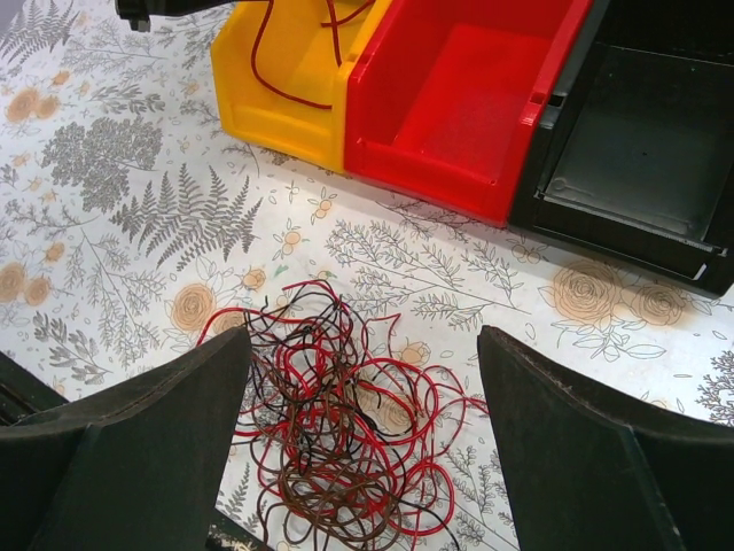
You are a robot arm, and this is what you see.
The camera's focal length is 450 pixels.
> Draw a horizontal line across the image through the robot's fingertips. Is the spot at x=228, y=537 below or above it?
In the image, the spot at x=228, y=537 is below the robot's fingertips.
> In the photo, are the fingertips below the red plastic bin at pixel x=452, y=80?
Yes.
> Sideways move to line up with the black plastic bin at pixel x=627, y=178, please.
From here, 17.2 centimeters to the right.
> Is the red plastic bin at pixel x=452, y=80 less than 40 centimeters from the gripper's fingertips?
Yes
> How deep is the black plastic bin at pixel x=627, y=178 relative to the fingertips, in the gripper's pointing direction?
That'd be 16.0 centimeters.
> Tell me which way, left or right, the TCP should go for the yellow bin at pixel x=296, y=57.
For the yellow bin at pixel x=296, y=57, it's left.
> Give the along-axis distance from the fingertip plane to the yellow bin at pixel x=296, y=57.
Approx. 32.1 centimeters.
